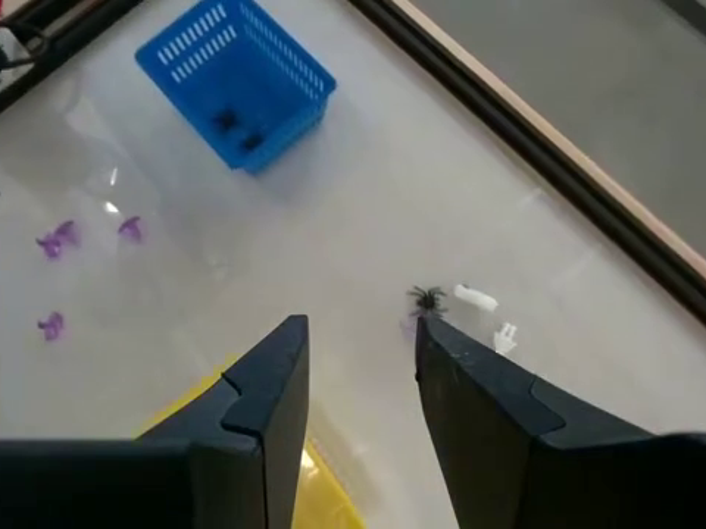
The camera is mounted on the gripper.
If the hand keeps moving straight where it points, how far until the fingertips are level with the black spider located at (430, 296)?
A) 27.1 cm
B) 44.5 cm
A) 27.1 cm
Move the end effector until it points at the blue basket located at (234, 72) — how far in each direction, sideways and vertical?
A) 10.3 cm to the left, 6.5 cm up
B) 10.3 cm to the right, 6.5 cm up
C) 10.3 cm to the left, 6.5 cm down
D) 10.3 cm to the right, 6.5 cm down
A) 10.3 cm to the left, 6.5 cm up
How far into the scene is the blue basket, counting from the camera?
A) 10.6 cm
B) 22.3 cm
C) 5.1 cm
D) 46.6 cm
D) 46.6 cm
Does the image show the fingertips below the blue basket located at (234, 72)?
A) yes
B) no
A) yes
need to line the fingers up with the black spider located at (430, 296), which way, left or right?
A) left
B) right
B) right
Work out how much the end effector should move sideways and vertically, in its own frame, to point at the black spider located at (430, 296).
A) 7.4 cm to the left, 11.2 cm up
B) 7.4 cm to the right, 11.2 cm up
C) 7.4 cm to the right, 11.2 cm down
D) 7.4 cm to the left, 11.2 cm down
C) 7.4 cm to the right, 11.2 cm down
